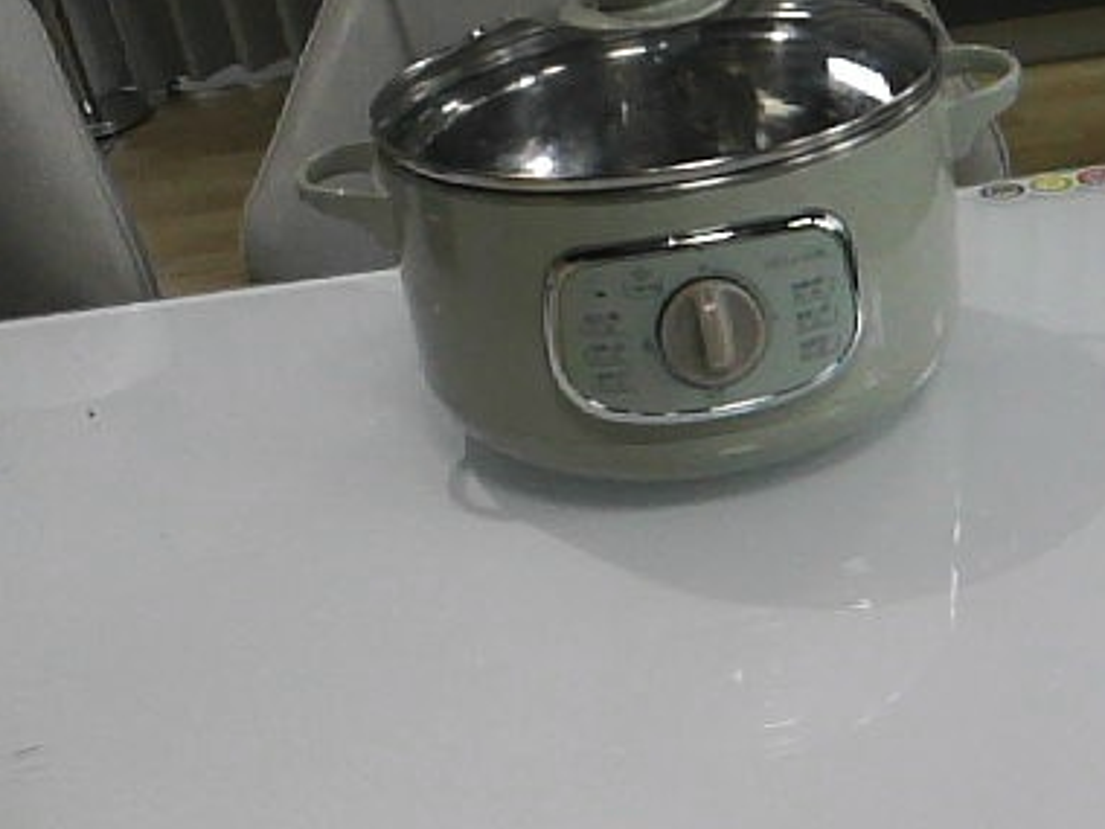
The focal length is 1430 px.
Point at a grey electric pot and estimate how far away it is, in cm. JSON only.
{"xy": [661, 202], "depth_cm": 51.0}
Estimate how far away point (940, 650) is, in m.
0.500
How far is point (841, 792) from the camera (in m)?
0.449
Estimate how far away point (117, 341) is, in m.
0.777
